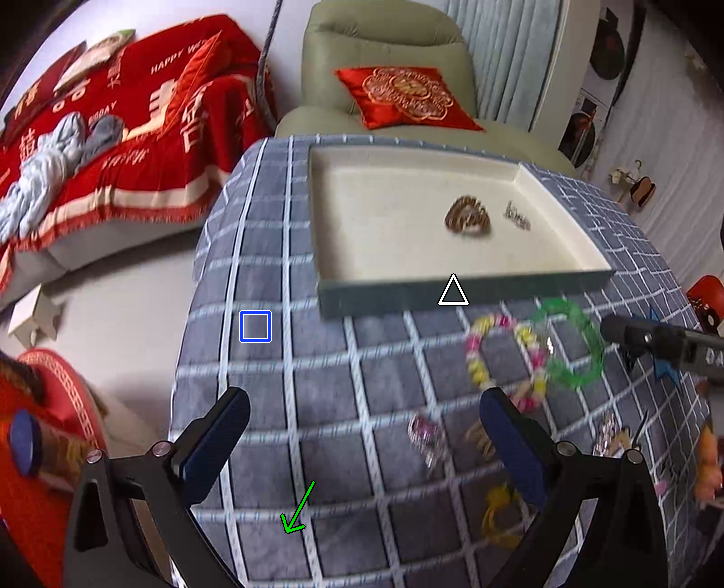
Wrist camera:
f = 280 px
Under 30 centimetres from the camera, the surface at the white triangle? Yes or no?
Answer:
yes
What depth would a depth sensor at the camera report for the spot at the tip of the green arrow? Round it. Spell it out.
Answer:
ten centimetres
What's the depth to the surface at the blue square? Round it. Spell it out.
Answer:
seventeen centimetres
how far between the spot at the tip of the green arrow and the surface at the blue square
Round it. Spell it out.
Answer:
twelve centimetres
